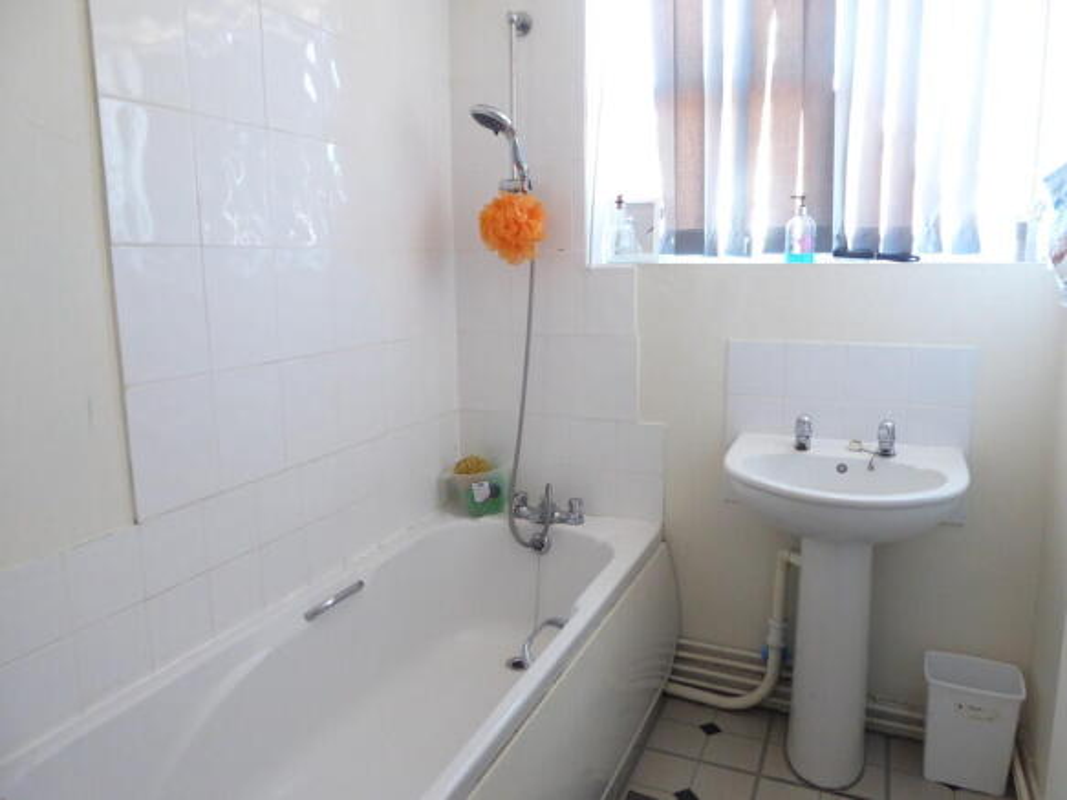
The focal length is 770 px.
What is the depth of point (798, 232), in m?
2.108
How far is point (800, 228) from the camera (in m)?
2.108
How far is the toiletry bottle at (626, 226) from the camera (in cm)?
231.0
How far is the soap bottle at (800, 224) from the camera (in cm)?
214.1
